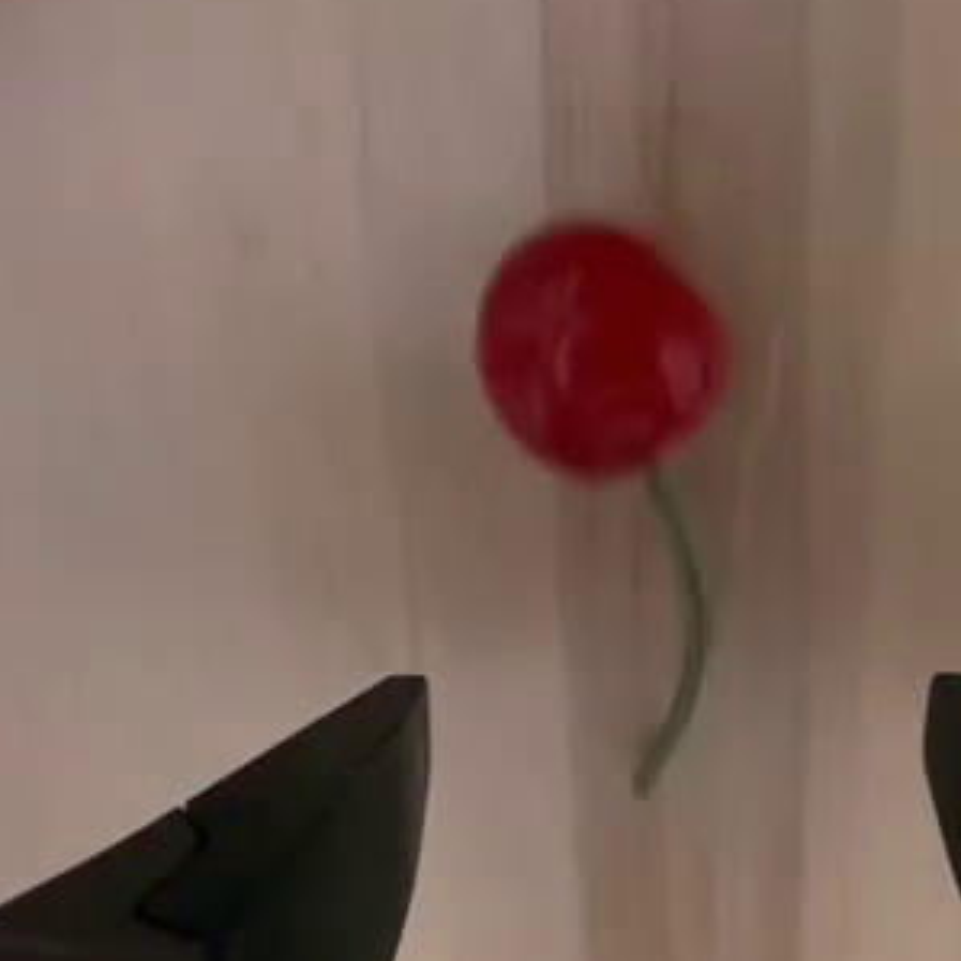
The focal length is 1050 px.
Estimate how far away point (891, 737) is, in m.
0.122
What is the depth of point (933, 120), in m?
0.102
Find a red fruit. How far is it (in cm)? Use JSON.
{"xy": [599, 335], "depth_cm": 9.7}
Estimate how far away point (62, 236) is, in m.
0.114
